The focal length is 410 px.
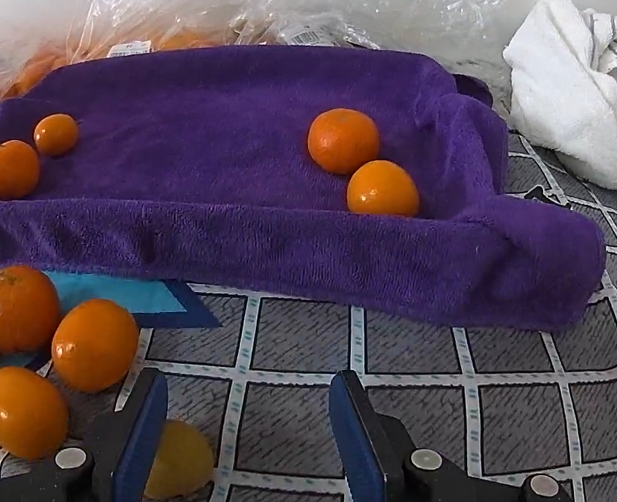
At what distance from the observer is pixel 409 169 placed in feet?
0.76

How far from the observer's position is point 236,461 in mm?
123

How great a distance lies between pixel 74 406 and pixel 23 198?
15.4 centimetres

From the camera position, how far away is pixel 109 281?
0.17 m

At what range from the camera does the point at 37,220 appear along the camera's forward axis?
0.16 m

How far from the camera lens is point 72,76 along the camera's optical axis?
0.30m

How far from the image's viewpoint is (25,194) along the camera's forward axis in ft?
0.70

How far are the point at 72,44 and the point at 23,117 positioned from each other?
6.29 inches

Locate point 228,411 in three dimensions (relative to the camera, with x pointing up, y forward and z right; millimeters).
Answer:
(-56, 136, -27)

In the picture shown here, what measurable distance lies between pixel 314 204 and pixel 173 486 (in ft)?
0.48

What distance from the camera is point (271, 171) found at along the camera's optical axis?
0.23m

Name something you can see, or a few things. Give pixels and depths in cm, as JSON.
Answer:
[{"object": "purple towel", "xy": [214, 165], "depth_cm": 23.5}, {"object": "yellow fruit", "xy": [181, 458], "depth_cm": 10.7}]

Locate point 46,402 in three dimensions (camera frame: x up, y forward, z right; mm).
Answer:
(-52, 114, -88)

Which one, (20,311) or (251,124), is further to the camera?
(251,124)

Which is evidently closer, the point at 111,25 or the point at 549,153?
the point at 549,153

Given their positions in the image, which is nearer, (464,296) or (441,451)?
(441,451)

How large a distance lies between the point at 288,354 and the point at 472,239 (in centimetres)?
8.2

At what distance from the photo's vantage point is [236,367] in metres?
0.15
